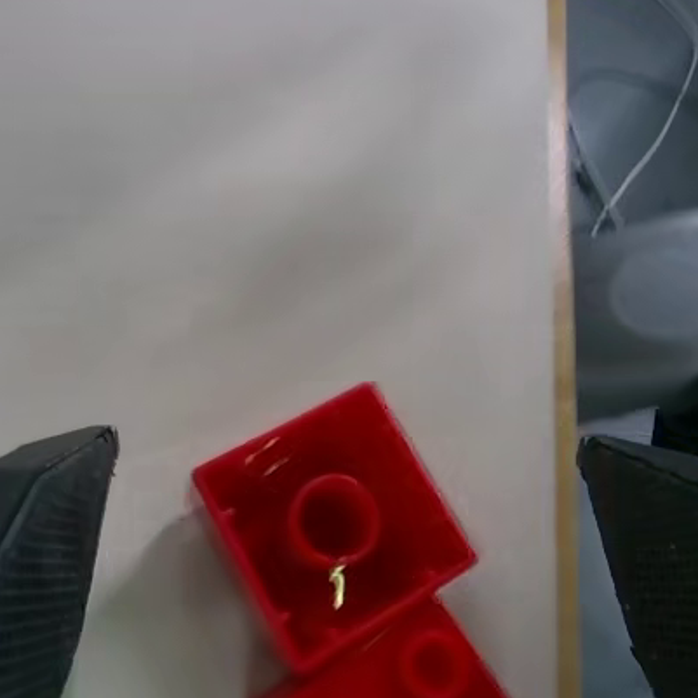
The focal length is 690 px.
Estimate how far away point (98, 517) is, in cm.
9.4
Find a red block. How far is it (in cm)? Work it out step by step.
Position in the image: (326, 503)
Edges: (279, 426), (388, 623)
Size in pixels = √((388 - 279)² + (623 - 426)²) = 225 px
Physical size ≈ 3.4 cm
Distance from the camera = focal length × physical size / size in pixels = 690 × 3.4 / 225 = 10.4 cm
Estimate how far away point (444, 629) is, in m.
0.104
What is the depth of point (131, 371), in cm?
12.7
